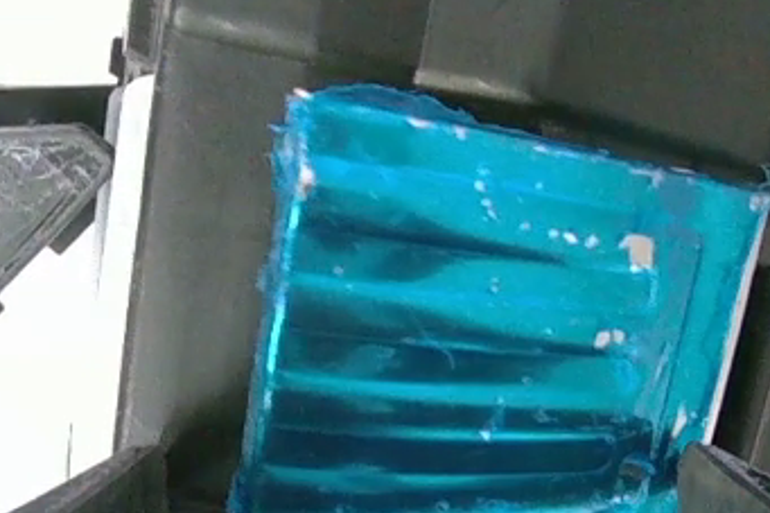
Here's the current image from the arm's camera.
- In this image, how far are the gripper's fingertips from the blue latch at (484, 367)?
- My estimate: 2.0cm.
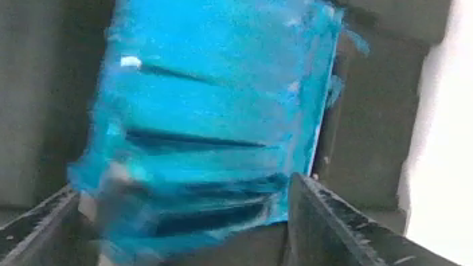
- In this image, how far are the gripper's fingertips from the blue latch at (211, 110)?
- My estimate: 2.2cm.
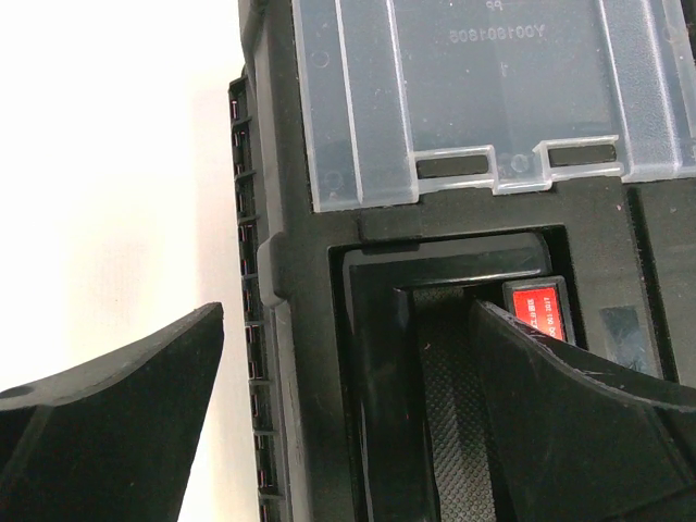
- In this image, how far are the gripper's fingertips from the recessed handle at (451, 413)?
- My estimate: 4.7cm.
